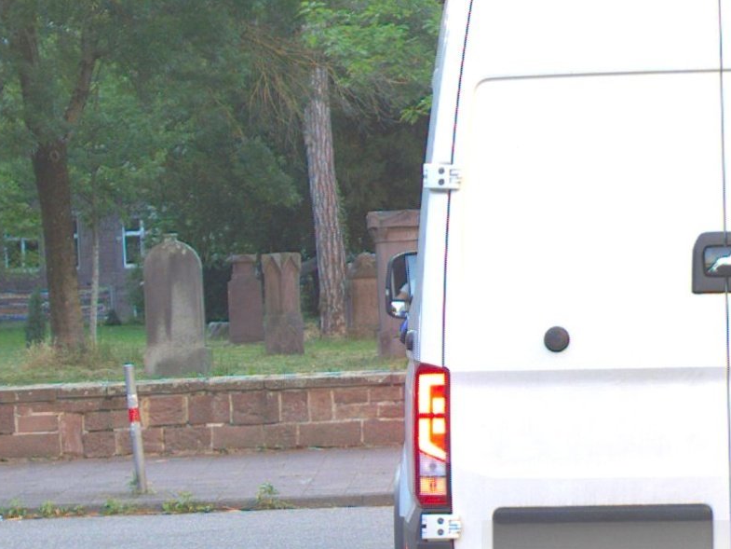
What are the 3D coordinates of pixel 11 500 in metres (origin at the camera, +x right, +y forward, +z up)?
(-2.56, 23.14, -1.63)

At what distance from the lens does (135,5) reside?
45.2 m

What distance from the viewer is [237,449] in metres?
26.0

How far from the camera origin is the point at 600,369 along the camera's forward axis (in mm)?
9414

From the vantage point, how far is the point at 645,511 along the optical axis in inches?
370

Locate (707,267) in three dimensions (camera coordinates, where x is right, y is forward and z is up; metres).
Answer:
(1.01, 9.36, 0.02)

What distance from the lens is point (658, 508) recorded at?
368 inches

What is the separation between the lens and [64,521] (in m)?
22.4

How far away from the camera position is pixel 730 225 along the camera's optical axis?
9.35m

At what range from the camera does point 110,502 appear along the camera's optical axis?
22962mm

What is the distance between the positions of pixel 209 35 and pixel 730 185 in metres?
32.1

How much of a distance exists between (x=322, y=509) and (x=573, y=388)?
13177 millimetres

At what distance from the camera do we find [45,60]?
41717mm

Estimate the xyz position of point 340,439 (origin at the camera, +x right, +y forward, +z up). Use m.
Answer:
(-0.21, 25.86, -1.33)
